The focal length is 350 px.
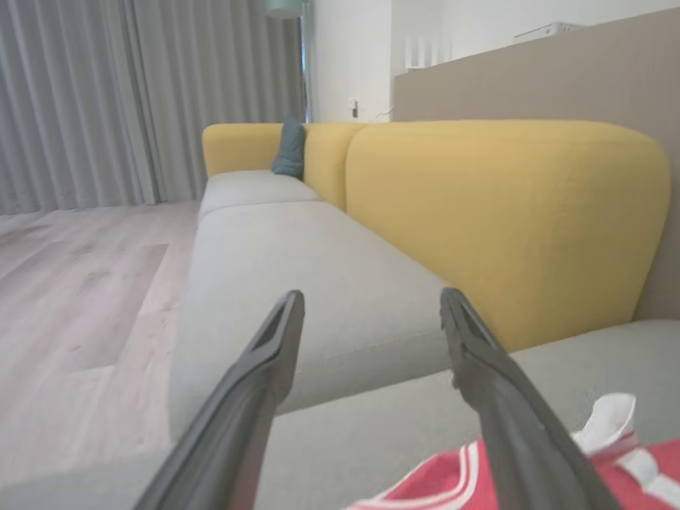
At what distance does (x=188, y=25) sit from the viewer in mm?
3044

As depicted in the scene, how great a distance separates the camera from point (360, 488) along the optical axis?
0.284 meters

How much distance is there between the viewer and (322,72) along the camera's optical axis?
284.6 cm

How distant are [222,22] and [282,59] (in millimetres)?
559

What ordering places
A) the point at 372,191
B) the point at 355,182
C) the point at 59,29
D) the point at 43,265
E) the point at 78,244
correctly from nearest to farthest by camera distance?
the point at 372,191 → the point at 355,182 → the point at 43,265 → the point at 78,244 → the point at 59,29

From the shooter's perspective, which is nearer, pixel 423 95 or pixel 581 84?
pixel 581 84

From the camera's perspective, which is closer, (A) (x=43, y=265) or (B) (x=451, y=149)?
(B) (x=451, y=149)

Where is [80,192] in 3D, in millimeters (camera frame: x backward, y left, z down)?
(-3160, 2251, -543)

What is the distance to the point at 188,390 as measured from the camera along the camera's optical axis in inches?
19.78

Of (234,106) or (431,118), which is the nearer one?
(431,118)

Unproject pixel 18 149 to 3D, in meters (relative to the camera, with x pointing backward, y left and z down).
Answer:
(-2.952, 2.620, -0.858)

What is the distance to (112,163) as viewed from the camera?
315.7cm

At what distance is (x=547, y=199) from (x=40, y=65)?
3788 mm

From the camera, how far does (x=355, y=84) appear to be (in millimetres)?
2171

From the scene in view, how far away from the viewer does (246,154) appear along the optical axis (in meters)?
2.589

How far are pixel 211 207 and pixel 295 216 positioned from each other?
479 millimetres

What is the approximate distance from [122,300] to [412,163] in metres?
1.287

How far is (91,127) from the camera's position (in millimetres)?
3040

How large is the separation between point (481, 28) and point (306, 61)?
7.347 feet

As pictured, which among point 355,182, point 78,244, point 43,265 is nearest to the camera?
point 355,182

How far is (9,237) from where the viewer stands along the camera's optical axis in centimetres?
238.3

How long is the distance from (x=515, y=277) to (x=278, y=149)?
2.130 m

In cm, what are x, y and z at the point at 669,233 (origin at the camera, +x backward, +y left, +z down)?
(-62.2, -65.6, -4.5)
